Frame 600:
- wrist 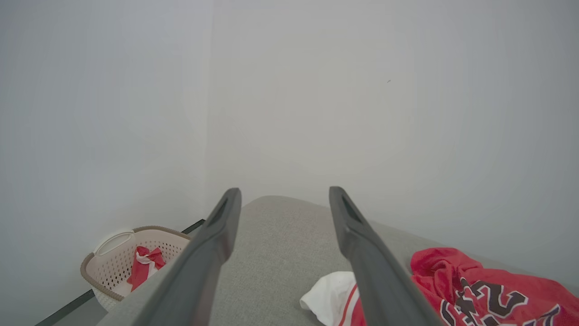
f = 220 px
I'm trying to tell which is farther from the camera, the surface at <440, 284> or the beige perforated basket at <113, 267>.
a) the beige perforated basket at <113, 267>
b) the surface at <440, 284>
a)
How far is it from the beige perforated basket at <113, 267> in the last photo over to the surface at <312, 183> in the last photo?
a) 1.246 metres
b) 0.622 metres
b)
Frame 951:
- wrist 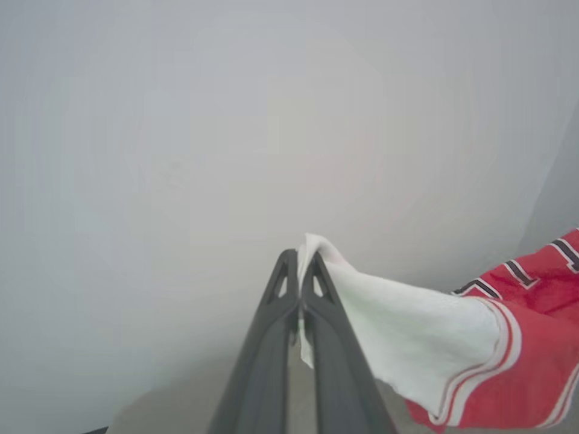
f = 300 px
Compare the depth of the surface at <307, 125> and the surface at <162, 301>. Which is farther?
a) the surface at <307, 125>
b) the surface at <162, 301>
b)
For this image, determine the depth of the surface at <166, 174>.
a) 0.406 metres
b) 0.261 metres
a)
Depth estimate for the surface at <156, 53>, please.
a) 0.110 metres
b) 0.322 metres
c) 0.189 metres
b)
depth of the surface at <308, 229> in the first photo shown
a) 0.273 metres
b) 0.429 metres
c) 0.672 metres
b)
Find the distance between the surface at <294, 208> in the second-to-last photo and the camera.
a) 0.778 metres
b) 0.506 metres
b)
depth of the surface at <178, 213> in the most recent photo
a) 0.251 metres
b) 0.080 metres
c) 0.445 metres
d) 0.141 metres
c)
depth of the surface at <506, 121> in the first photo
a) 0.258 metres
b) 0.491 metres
b)
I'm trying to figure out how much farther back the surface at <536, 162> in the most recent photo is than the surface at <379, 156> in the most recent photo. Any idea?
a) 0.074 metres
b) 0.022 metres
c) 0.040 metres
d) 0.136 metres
a)
